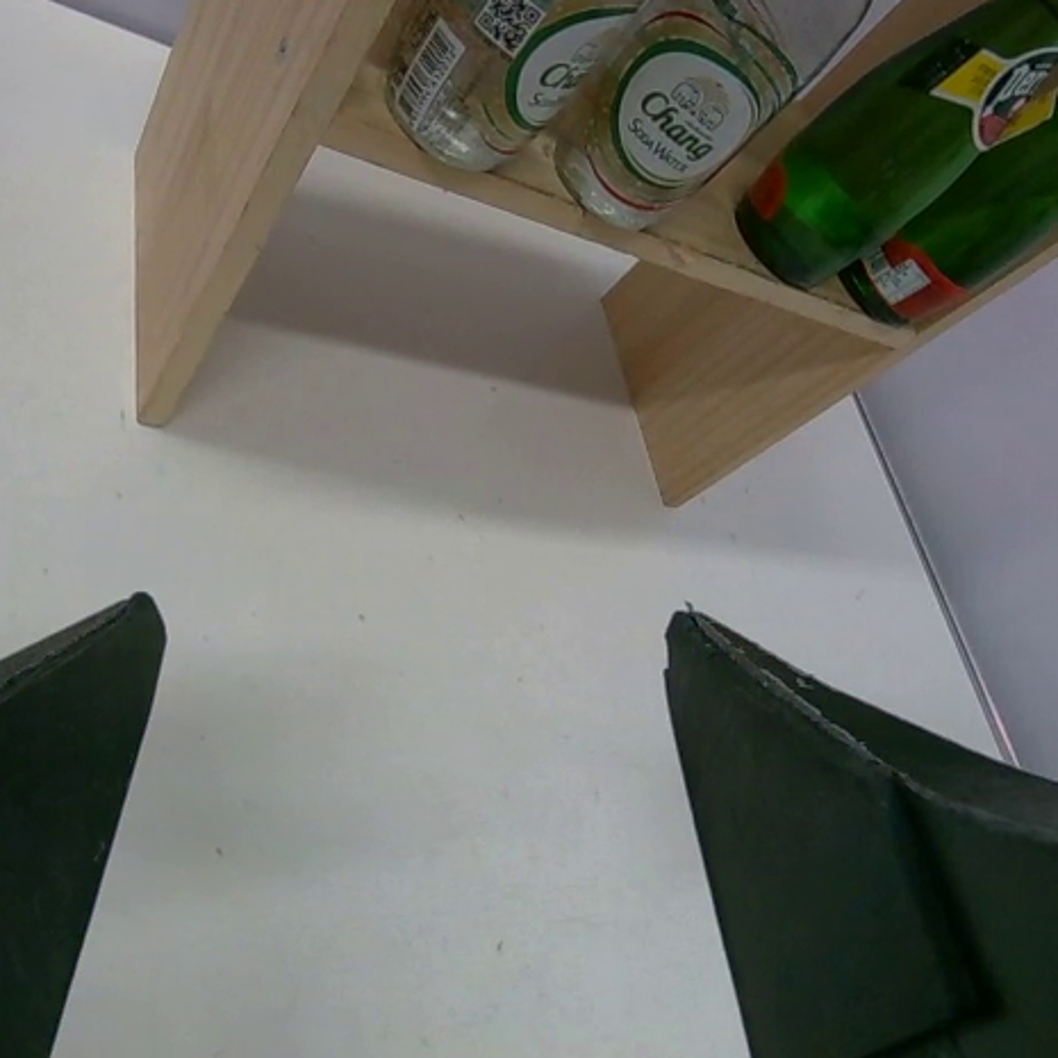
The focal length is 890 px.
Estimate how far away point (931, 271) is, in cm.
45.3
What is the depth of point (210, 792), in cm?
39.7
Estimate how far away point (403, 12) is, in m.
0.318
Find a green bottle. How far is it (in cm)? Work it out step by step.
Pixel: (895, 139)
Opposite edges: (898, 57), (982, 151)
Span in pixels = √((982 − 898)² + (151 − 57)²) = 126 px
Real span ≈ 5.4 cm
Depth = focal length × real span ÷ span in pixels = 890 × 5.4 ÷ 126 = 38.1 cm
